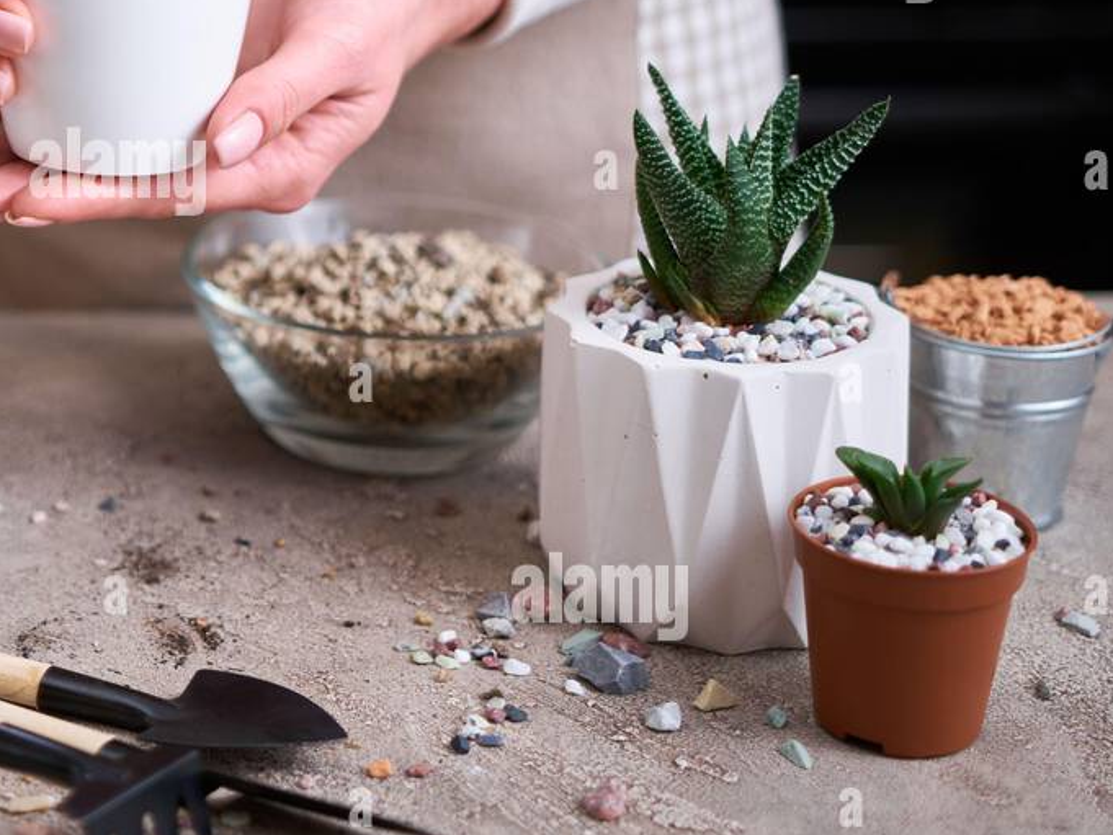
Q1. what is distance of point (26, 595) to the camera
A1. 93.3 cm

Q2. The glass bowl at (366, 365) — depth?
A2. 98.3 cm

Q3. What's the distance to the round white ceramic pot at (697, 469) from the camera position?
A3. 89.1 cm

